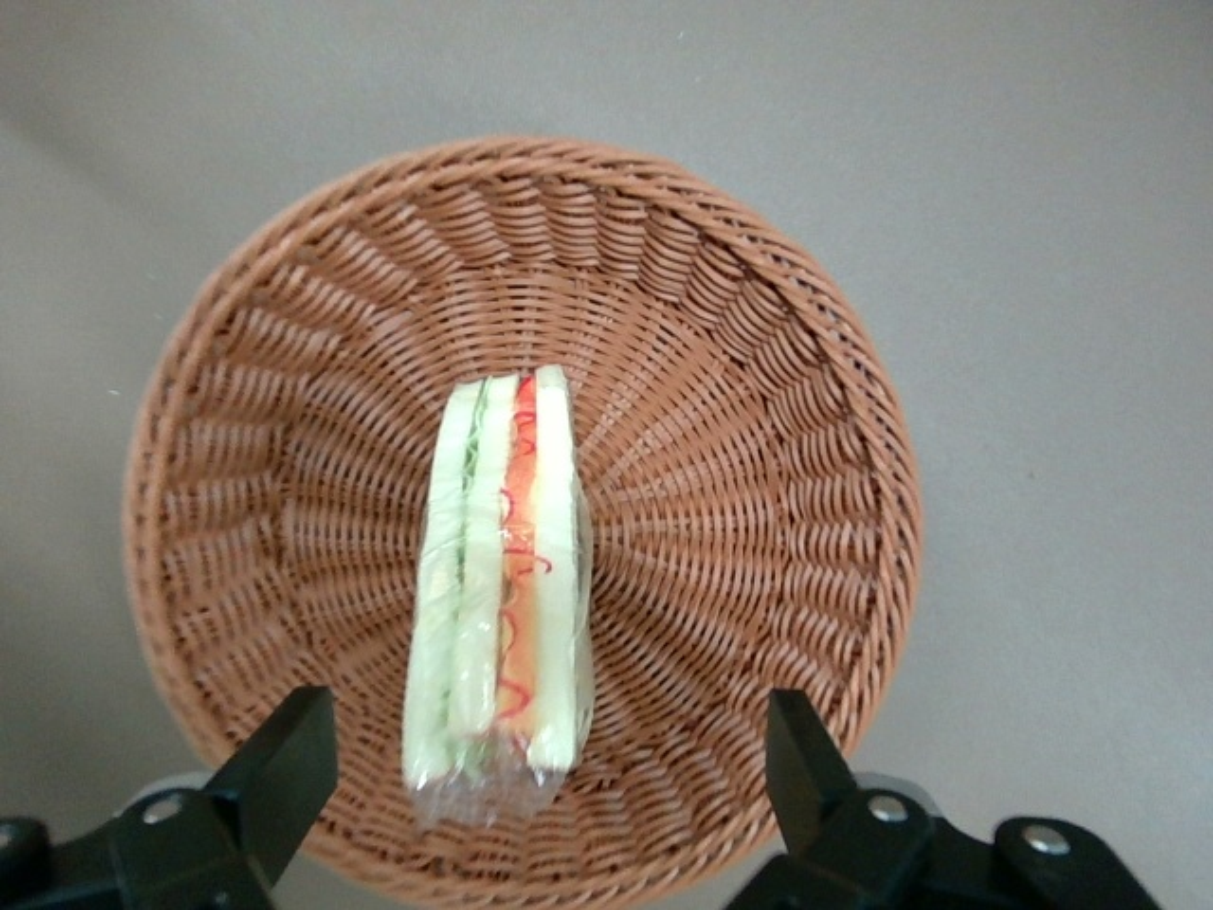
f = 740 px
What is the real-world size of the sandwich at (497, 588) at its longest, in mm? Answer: 145 mm.
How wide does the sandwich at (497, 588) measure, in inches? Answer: 2.1 in.
